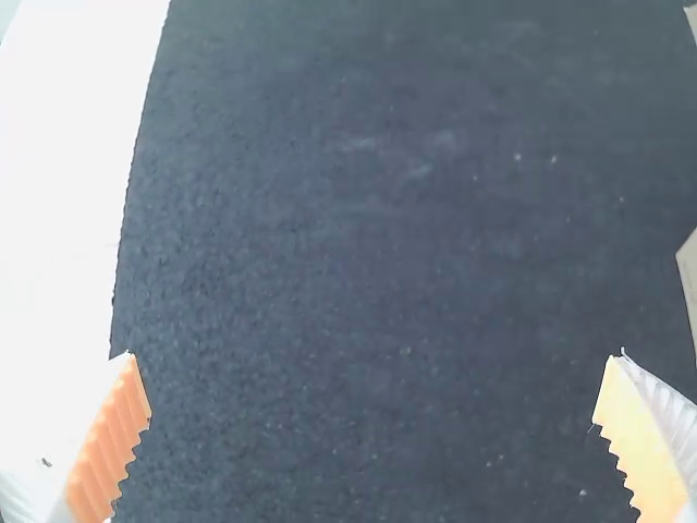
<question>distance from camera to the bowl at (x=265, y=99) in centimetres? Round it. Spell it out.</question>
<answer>No bowl visible.</answer>
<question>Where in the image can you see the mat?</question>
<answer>(x=380, y=217)</answer>
